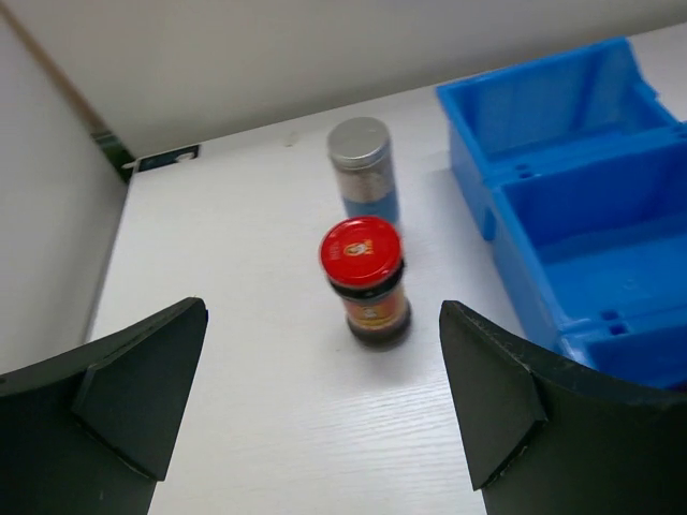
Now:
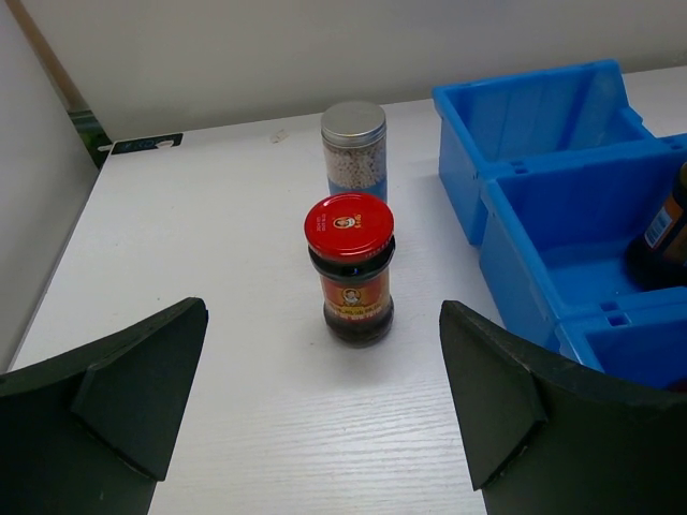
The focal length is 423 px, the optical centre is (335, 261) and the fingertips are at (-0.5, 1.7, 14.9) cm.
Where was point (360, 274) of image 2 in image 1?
[373, 295]
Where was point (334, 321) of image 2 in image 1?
[357, 330]
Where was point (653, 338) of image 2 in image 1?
[656, 342]
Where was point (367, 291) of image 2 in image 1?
[383, 307]
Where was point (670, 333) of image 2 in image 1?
[673, 336]
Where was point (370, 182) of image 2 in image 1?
[381, 195]
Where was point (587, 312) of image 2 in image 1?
[588, 323]
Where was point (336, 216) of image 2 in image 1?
[348, 244]
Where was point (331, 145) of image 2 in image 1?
[339, 166]
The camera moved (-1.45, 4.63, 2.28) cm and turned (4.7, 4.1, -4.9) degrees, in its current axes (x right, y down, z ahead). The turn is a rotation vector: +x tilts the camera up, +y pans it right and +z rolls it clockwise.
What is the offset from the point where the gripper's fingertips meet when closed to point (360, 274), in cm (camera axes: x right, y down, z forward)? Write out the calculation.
Same point in image 1: (373, 295)
Lens distortion: small
Corrected for the turn = (373, 295) rotated by (-4.7, -4.1, 4.9) degrees = (338, 332)
Disparity in y = 332 - 274 = 58 px
Pixels from centre = 332 - 261 = 71 px
Depth = (focal length * move down - pixels from centre * move ahead) / disparity = (423 * 4.63 - 71 * 2.28) / 58 = (1958.49 - 161.88) / 58 = 1796.61 / 58 = 31.0 cm
Right of the camera = (x - centre x) * depth / focal length = (360 - 335) * 31.0 / 423 = 1.8 cm
Down from the camera = (y - centre y) * depth / focal length = (274 - 261) * 31.0 / 423 = 1.0 cm
From the fingertips = (right, down, depth) - fingertips = (1.8, 1.0, 31.0) - (-0.5, 1.7, 14.9) = (2.3, -0.7, 16.1) cm
Between the fingers? no
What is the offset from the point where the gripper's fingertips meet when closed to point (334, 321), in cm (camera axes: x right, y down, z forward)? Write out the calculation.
Same point in image 1: (357, 330)
Lens distortion: small
Corrected for the turn = (357, 330) rotated by (-4.7, -4.1, 4.9) degrees = (319, 366)
Disparity in y = 366 - 321 = 45 px
Pixels from centre = 366 - 261 = 105 px
Depth = (focal length * move down - pixels from centre * move ahead) / disparity = (423 * 4.63 - 105 * 2.28) / 45 = (1958.49 - 239.4) / 45 = 1719.09 / 45 = 38.2 cm
Right of the camera = (x - centre x) * depth / focal length = (334 - 335) * 38.2 / 423 = -0.1 cm
Down from the camera = (y - centre y) * depth / focal length = (321 - 261) * 38.2 / 423 = 5.4 cm
From the fingertips = (right, down, depth) - fingertips = (-0.1, 5.4, 38.2) - (-0.5, 1.7, 14.9) = (0.4, 3.7, 23.3) cm
Between the fingers? no
